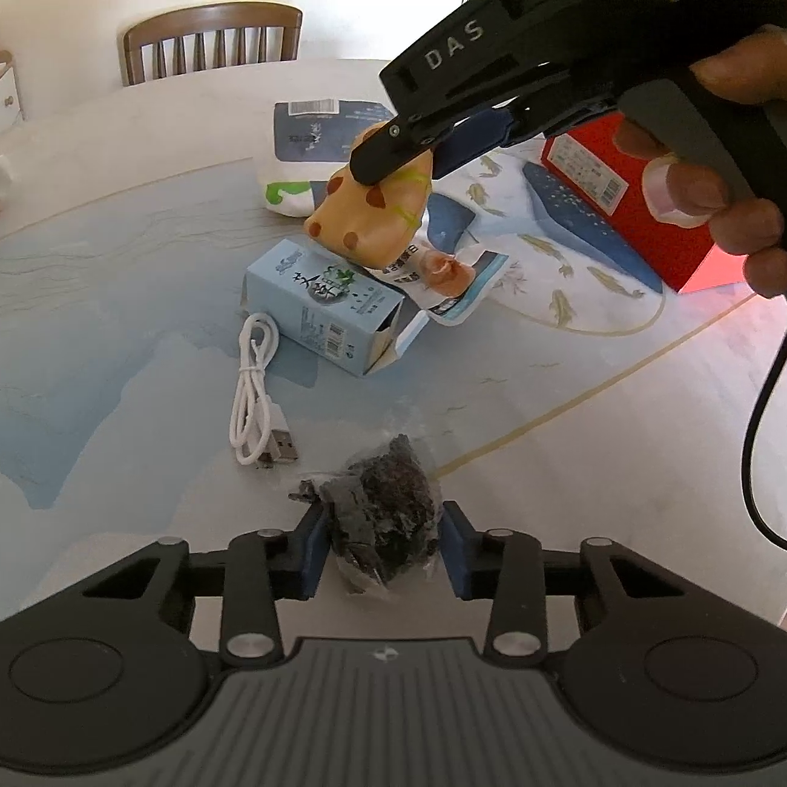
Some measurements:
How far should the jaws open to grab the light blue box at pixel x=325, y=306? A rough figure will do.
4cm

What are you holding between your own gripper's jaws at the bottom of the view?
A dark item in clear plastic

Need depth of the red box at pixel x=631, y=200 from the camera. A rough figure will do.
32cm

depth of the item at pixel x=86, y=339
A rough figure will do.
20cm

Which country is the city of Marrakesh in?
Marrakesh is in Morocco.

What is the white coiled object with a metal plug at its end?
It is a USB cable.

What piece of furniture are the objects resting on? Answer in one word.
Table

